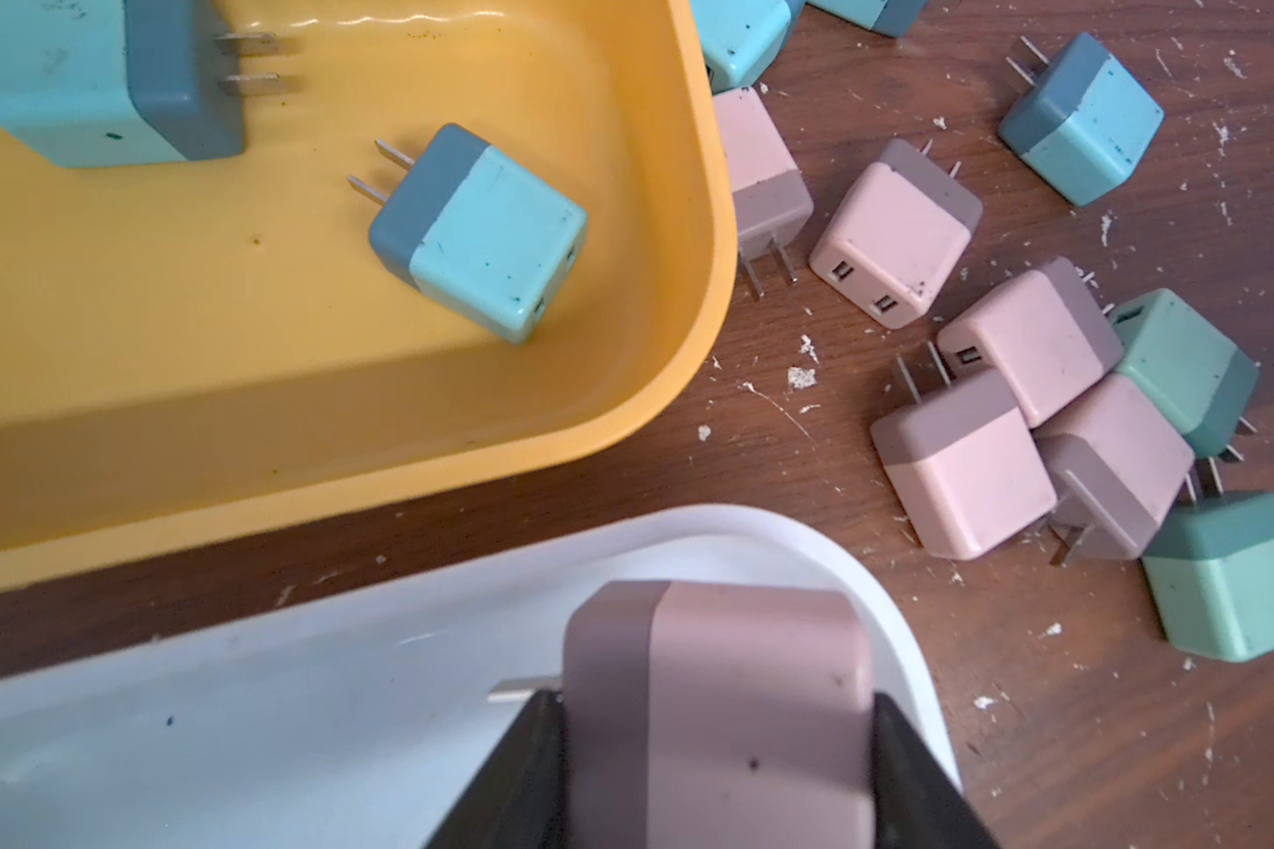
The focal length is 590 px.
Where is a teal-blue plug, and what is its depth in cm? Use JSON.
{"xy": [477, 232], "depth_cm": 15.7}
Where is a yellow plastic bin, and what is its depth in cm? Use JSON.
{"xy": [154, 368], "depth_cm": 16.0}
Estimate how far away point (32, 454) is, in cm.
15.1
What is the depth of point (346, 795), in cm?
14.8
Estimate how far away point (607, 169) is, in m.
0.196
